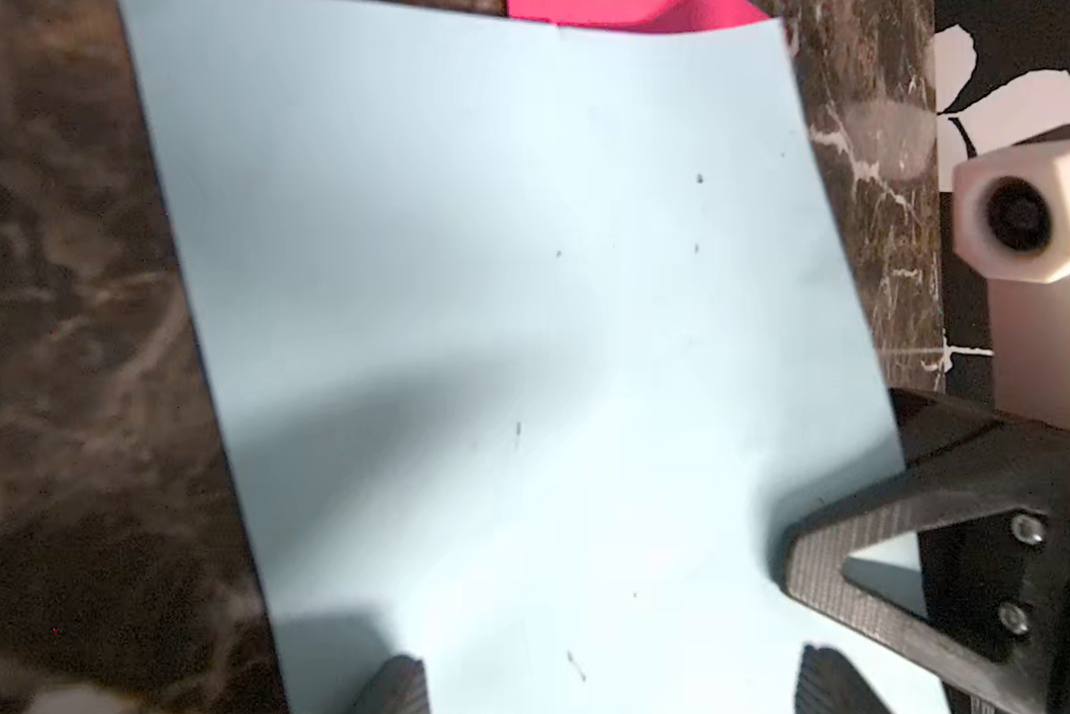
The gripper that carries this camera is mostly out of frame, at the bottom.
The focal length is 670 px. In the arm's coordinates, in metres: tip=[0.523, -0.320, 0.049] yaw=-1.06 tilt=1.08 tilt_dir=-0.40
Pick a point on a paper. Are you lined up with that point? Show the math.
Paper: pixel (536, 341)
Spot straight below the gripper: (490, 643)
Offset right in the picture ≈ 0.008 m
Offset up in the picture ≈ 0.046 m
Picture right, in the arm's axes = (cos(yaw), sin(yaw)) = (cos(-1.06), sin(-1.06)) = (0.489, -0.872)
Picture up, in the arm's axes = (-sin(yaw), cos(yaw)) = (0.872, 0.489)
Move = offset right × picture right + offset up × picture up = 0.008 × (0.489, -0.872) + 0.046 × (0.872, 0.489) = (0.044, 0.016) m
Goal = tip + move = (0.523, -0.320) + (0.044, 0.016) = (0.567, -0.304) m
Length of the move = √(0.044² + 0.016²) = 0.047 m
Lined up (within 0.02 m)? 0.047 ≥ 0.02, so no
